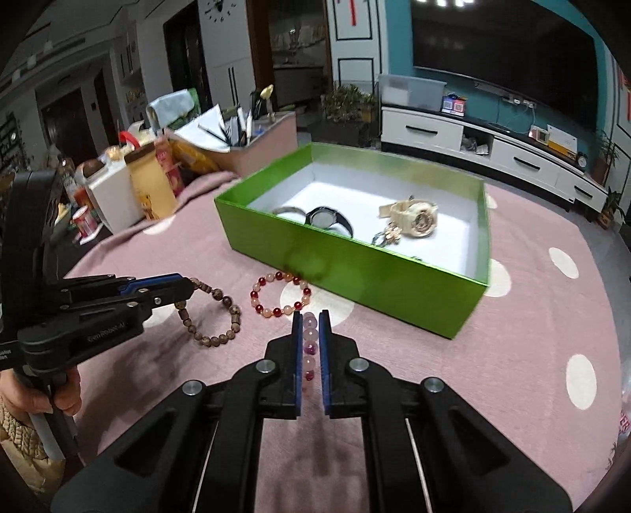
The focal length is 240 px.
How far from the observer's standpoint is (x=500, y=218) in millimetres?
309

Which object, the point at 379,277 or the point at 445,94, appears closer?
the point at 379,277

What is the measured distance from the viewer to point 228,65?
2.039 m

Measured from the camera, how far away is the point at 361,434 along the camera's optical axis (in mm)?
137

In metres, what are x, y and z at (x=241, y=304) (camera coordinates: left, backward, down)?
(0.071, -0.234, 0.049)

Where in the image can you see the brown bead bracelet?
[213, 316]

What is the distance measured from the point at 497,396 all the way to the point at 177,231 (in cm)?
45.5

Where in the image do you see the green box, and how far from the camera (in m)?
(355, 276), 0.201 m

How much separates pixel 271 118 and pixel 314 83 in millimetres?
3551

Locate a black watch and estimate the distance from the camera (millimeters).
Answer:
[329, 218], 296 millimeters

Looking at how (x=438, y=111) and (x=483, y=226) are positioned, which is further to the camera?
(x=438, y=111)

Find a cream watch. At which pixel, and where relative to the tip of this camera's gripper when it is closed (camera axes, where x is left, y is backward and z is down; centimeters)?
(414, 217), offset (-11.9, -13.6, -8.2)

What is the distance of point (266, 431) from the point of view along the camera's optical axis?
5.64 inches

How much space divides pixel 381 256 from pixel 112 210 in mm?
473

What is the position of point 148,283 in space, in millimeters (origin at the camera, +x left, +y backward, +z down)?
(124, -153, 20)

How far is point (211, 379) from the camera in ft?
0.575

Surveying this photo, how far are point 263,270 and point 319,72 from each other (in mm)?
4035

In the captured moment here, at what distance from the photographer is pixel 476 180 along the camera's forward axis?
257 mm

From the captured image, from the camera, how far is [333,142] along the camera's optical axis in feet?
5.458

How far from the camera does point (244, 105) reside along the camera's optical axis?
2.354 m

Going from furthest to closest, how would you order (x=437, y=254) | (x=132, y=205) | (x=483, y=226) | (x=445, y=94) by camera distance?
(x=445, y=94) > (x=132, y=205) > (x=437, y=254) > (x=483, y=226)
